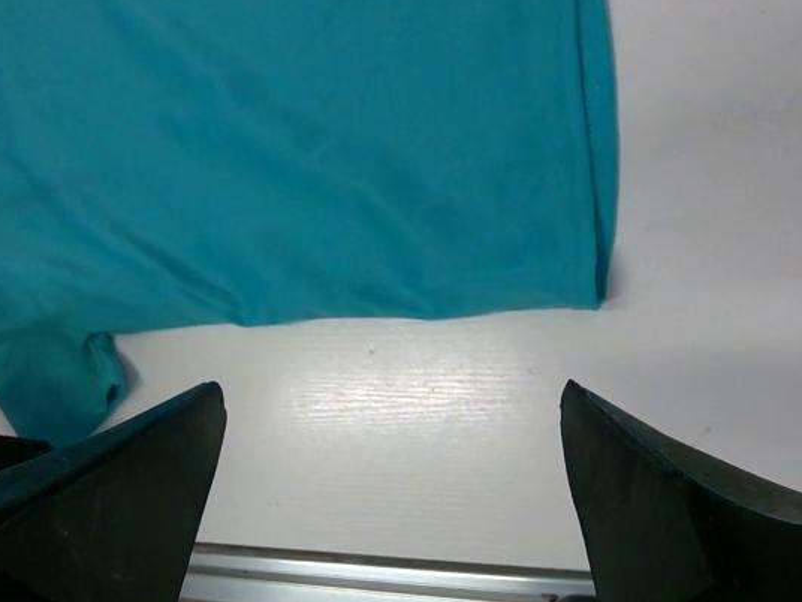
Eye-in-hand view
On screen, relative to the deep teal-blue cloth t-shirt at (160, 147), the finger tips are lower.
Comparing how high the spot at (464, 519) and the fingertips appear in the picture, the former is lower.
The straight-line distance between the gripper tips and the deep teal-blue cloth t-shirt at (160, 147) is 33 centimetres.
